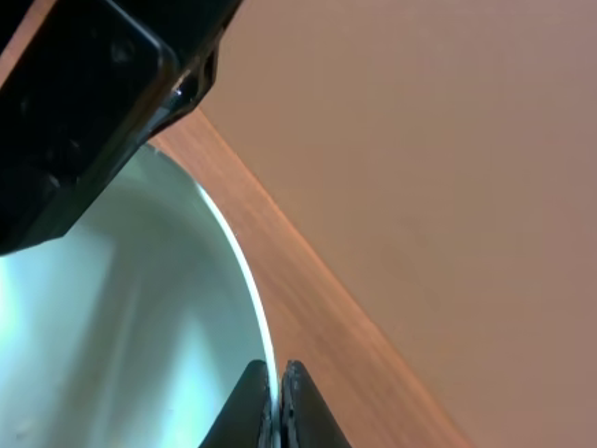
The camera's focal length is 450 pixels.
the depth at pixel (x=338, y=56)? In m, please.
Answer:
Maybe 0.468 m.
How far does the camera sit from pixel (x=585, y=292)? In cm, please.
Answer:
Roughly 40.1 cm.
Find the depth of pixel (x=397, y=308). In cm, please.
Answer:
Somewhere near 50.9 cm.
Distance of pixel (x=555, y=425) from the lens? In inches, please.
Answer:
It's about 17.6 in away.
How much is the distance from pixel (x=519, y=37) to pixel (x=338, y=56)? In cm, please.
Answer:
Looks like 17.1 cm.
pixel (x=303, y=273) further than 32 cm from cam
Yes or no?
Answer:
yes
